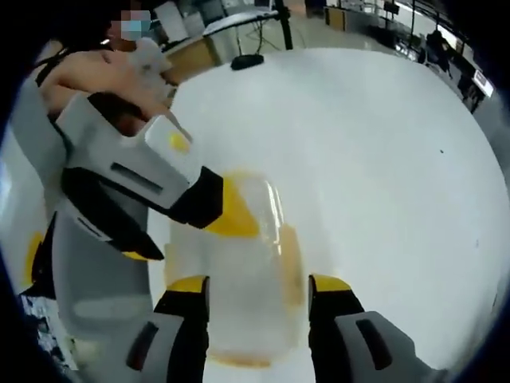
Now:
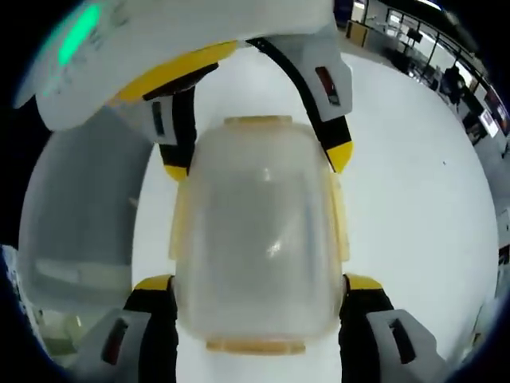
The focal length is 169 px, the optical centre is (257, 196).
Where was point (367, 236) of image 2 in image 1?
[346, 260]
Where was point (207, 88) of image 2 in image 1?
[186, 125]
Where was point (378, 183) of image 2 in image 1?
[358, 201]
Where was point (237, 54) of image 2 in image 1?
[211, 77]
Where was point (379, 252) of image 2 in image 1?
[360, 274]
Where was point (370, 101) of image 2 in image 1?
[351, 101]
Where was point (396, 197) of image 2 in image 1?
[381, 211]
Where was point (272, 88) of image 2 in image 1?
[245, 114]
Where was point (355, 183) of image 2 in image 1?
[331, 207]
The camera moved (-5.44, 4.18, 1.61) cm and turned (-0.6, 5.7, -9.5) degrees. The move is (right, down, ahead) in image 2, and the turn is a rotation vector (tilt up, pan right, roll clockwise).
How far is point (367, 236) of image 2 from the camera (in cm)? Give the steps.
In image 1: (346, 260)
Lens distortion: too large to triangulate
Depth ≈ 16.2 cm
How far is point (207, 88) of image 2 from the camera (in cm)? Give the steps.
In image 1: (186, 125)
Lens distortion: too large to triangulate
Depth ≈ 29.2 cm
